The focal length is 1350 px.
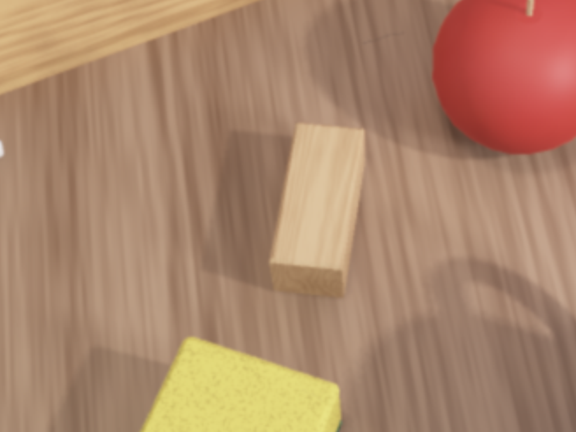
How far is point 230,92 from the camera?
0.606 metres

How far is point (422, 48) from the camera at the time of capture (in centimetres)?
61.2

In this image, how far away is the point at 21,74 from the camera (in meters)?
0.609

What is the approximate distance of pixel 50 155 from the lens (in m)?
0.596

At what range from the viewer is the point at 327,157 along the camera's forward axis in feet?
1.815
